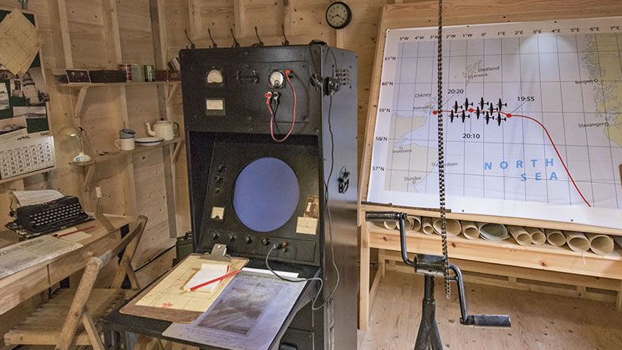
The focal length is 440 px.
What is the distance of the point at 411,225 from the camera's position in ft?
7.75

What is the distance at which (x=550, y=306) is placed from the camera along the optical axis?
2.86 m

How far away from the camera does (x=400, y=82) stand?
2.65m

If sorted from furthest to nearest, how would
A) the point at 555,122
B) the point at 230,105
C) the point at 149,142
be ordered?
the point at 149,142 > the point at 555,122 > the point at 230,105

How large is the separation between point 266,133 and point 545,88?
1677 mm

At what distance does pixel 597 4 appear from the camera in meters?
2.47

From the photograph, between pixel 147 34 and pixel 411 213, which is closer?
pixel 411 213

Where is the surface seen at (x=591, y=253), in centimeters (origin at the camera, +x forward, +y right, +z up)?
(207, 132, -37)

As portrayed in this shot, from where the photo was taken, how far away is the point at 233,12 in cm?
340

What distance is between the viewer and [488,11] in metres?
2.67

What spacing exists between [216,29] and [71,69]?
123cm

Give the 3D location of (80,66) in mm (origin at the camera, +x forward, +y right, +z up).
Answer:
(2812, -1446, 681)

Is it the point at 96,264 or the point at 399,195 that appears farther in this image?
the point at 399,195

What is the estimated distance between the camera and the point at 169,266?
3.40 m

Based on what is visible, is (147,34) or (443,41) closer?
(443,41)

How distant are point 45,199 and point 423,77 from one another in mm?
2171

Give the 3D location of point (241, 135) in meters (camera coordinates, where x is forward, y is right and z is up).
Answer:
(1.72, -0.27, 0.15)

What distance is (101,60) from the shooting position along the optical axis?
2982 millimetres

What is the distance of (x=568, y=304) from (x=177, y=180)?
3089 millimetres

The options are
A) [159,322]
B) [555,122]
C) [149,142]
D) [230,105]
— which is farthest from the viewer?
[149,142]

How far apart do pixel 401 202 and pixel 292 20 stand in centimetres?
166

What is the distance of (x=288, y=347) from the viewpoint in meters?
1.61

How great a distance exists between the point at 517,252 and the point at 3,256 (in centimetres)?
235
